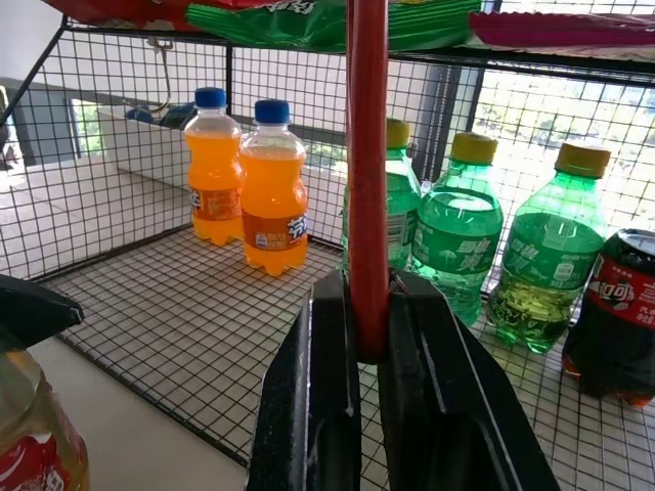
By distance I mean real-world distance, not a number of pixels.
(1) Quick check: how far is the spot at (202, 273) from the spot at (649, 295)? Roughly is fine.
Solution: I'd say 35 cm.
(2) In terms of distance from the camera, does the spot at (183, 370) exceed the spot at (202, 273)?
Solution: no
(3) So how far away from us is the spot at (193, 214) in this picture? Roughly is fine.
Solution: I'd say 44 cm.
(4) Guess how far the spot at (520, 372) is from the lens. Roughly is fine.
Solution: Somewhere near 30 cm.
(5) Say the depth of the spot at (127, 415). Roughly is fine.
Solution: It's about 24 cm away.
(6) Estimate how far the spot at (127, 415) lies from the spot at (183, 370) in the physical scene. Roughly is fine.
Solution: Somewhere around 4 cm.
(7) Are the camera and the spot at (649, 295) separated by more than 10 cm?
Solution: yes
